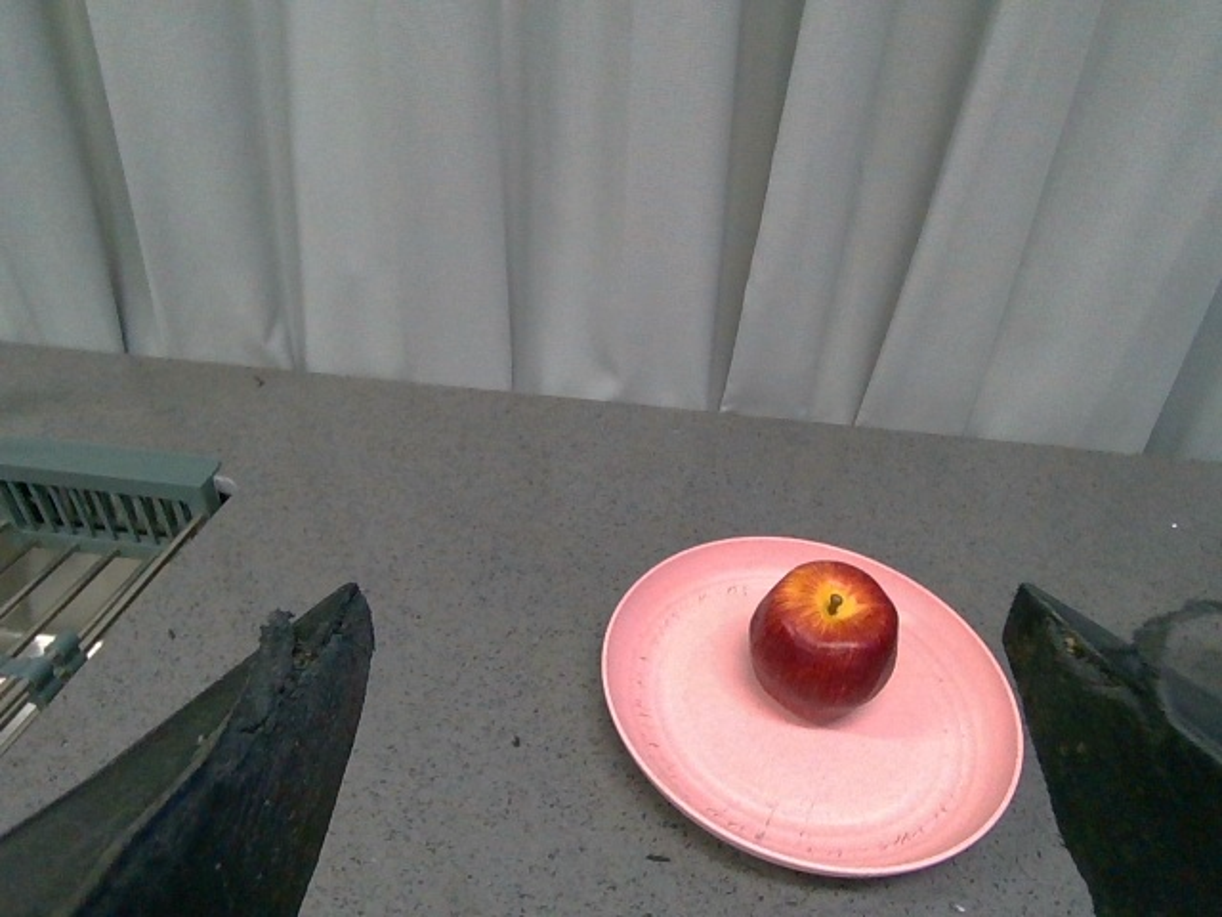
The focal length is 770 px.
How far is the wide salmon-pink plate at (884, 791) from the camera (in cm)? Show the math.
Actual span ≈ 22.2 cm
Edges: (618, 609), (1007, 804)
Apparent span = √((1007 − 618)² + (804 − 609)²) = 435 px
Depth = focal length × actual span ÷ apparent span = 770 × 22.2 ÷ 435 = 39.3 cm
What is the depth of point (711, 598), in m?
0.492
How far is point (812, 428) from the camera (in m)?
0.710
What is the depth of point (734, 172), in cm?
61.6
